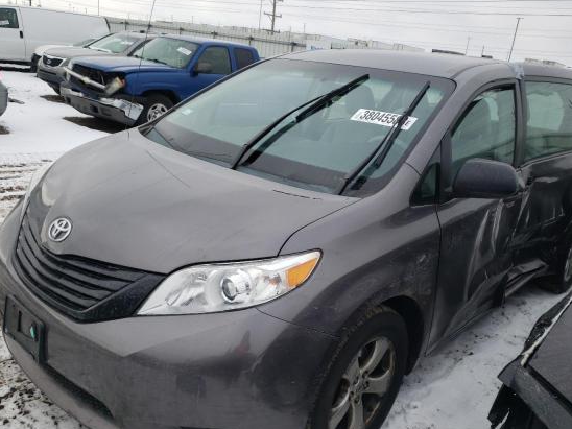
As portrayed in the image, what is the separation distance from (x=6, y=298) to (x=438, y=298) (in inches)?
74.0

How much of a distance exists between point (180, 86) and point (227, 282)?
8020 millimetres

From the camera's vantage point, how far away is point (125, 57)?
31.6 ft

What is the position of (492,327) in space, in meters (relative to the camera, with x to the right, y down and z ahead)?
(1.50, 0.82, 3.65)

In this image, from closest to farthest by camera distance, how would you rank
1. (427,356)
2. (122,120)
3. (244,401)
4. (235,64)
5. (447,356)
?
(244,401) < (427,356) < (447,356) < (122,120) < (235,64)

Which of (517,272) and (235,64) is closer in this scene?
(517,272)

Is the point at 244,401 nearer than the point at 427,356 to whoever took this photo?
Yes

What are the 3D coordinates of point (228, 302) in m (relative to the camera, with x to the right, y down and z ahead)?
(-0.19, 0.29, 1.71)

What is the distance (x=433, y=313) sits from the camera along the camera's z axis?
2.38 meters

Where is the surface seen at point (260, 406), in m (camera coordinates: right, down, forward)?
(-0.08, 0.64, 1.68)

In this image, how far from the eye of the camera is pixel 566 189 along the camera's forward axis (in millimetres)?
3554

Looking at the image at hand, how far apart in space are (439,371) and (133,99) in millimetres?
7152

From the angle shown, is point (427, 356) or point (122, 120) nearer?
point (427, 356)

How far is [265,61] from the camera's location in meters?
3.44

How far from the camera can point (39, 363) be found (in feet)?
6.39

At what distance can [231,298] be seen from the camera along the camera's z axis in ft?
5.62

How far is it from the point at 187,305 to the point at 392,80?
5.56 ft

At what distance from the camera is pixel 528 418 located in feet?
5.42

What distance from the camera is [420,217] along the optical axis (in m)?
2.23

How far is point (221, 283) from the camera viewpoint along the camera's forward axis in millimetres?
1731

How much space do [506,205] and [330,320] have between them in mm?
1565

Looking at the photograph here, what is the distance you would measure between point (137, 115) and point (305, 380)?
7.52 m

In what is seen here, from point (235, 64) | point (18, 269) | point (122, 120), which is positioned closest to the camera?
point (18, 269)
